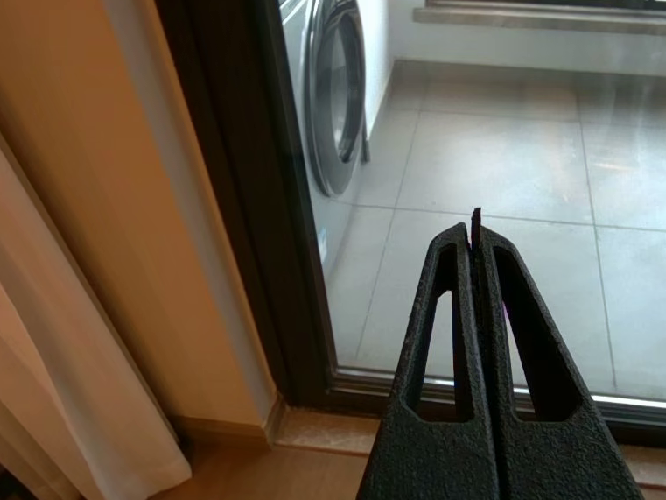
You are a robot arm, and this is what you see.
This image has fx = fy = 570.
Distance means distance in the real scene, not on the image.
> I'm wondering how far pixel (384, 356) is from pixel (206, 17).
30.0 inches
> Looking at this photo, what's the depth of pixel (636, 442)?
45.6 inches
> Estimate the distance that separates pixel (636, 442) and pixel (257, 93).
42.1 inches
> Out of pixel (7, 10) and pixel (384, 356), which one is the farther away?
pixel (384, 356)
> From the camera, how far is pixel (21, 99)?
27.7 inches
